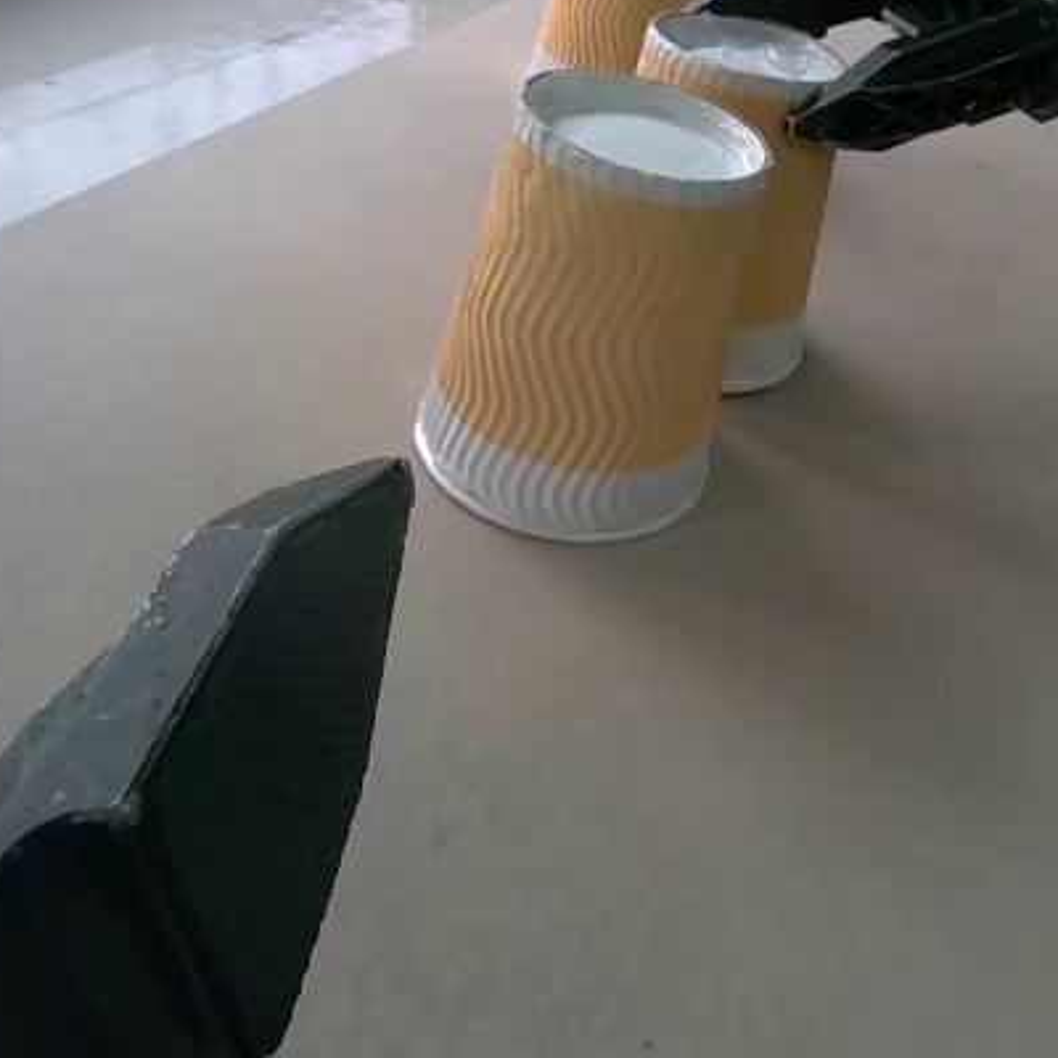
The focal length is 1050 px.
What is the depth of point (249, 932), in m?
0.07
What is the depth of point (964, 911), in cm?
18.0
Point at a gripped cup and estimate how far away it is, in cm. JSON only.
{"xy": [789, 226], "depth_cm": 27.0}
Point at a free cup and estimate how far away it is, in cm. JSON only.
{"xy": [601, 308], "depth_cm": 20.2}
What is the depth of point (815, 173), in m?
0.27
